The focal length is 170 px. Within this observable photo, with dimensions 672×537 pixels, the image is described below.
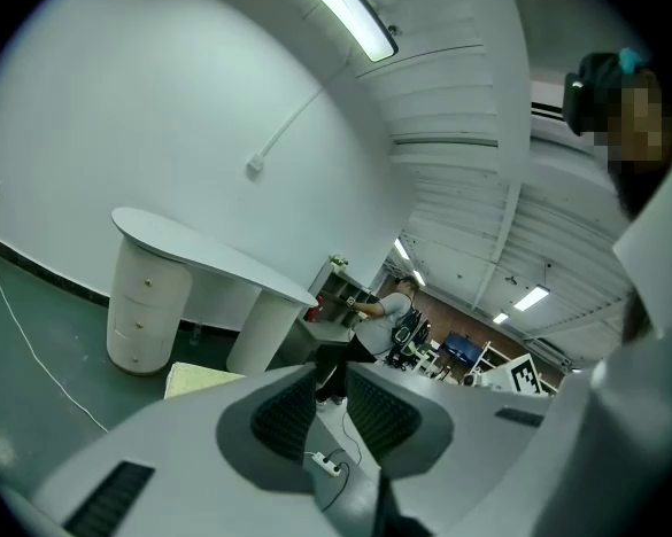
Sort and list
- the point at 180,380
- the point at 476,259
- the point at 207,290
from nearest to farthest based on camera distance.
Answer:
1. the point at 180,380
2. the point at 207,290
3. the point at 476,259

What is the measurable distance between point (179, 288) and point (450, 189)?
241.2 cm

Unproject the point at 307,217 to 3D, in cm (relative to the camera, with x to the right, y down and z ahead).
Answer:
(-21.1, -38.1, 124.8)

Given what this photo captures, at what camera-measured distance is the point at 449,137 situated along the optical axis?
116.7 cm

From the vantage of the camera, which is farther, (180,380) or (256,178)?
(256,178)

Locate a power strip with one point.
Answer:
(327, 466)

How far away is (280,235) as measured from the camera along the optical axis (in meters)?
1.16

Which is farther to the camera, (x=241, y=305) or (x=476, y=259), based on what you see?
(x=476, y=259)

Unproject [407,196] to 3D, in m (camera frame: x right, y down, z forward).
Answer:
(0.905, -0.914, 2.045)

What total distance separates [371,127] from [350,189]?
64.3 cm

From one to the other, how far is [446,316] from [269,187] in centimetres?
491.0

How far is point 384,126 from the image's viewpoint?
4.643 feet

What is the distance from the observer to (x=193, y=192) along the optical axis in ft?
2.31

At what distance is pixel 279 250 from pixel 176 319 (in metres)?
0.77

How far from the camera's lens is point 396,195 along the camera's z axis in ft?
6.22

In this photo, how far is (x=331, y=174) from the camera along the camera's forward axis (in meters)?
1.25

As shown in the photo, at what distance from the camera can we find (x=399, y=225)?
2125mm

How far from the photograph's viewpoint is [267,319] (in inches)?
35.11
